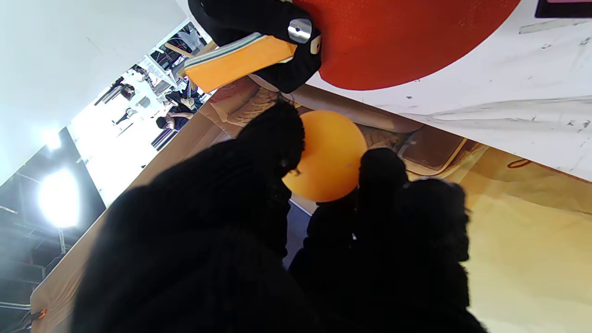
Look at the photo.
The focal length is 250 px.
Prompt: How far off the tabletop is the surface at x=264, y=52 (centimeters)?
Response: ~21.2 cm.

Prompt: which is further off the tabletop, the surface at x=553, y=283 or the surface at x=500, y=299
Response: The surface at x=500, y=299.

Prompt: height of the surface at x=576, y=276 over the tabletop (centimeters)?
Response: ~10.7 cm.

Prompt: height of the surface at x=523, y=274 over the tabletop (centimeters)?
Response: ~14.2 cm.

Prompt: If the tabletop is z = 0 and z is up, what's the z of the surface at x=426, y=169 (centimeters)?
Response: ~4.4 cm.

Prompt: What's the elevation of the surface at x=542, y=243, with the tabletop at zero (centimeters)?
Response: ~8.6 cm.

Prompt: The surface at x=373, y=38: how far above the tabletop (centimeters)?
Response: ~16.6 cm.

